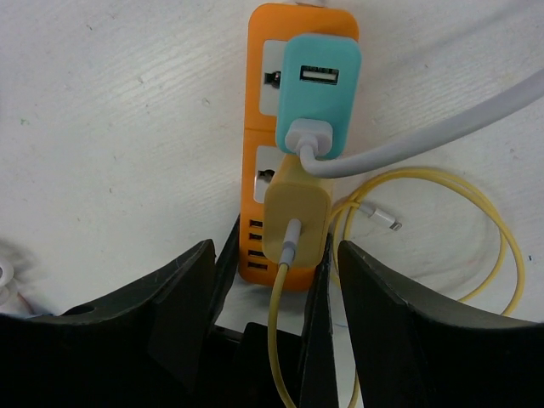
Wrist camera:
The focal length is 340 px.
If the items were numbered upward starting from the bottom of the picture, which of the yellow plug near column 299, row 195 or the orange socket strip gets the smaller number?
the yellow plug
If pixel rows were numbered from the bottom of the photo upward, which of the teal plug near column 321, row 64 or the yellow plug near column 299, row 195 would sit on a lower-numbered row?
the yellow plug
